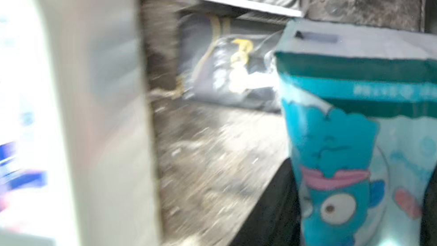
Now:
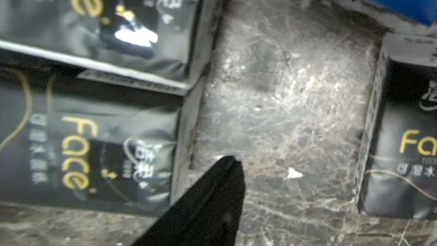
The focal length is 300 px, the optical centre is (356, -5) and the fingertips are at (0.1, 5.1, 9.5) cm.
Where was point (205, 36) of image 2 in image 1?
out of view
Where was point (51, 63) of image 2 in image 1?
[228, 7]
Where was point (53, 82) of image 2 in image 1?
[228, 19]
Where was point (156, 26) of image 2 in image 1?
out of view
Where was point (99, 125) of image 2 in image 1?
[253, 44]
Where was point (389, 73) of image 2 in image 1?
out of view
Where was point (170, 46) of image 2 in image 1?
out of view
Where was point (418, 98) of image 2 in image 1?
out of view
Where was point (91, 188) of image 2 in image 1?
[247, 90]
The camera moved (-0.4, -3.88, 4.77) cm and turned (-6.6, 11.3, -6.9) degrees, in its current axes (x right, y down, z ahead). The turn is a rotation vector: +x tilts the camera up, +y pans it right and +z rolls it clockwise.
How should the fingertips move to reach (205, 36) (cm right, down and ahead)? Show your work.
In image 1: out of view, so can't triangulate
Estimated depth ≈ 9.4 cm
Right of the camera = (x − centre x) × depth ÷ focal length = (205 − 356) × 9.4 ÷ 300 = -4.7 cm
Down from the camera = (y − centre y) × depth ÷ focal length = (36 − (-5)) × 9.4 ÷ 300 = 1.3 cm
From the fingertips = (right, down, depth) − fingertips = (-4.7, 1.3, 9.4) − (0.1, 5.1, 9.5) = (-4.8, -3.8, -0.1) cm
Between the fingers? no
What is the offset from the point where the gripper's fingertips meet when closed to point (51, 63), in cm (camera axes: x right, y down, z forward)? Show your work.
In image 1: (228, 7)
Lens distortion: small
Corrected for the turn = (228, 7) rotated by (6.6, -11.3, 6.9) degrees = (151, -49)
Shift in y = -49 − 63 = -112 px
Pixels from centre = -49 − (-5) = -44 px
Depth = (focal length × move down − pixels from centre × move ahead) ÷ shift = (300 × (-3.88) − (-44) × 4.77) ÷ (-112) = (-1164 − (-209.88)) ÷ (-112) = -954.12 ÷ (-112) = 8.5 cm
Right of the camera = (x − centre x) × depth ÷ focal length = (51 − 356) × 8.5 ÷ 300 = -8.6 cm
Down from the camera = (y − centre y) × depth ÷ focal length = (63 − (-5)) × 8.5 ÷ 300 = 1.9 cm
From the fingertips = (right, down, depth) − fingertips = (-8.6, 1.9, 8.5) − (0.1, 5.1, 9.5) = (-8.7, -3.2, -1.0) cm
Between the fingers? no
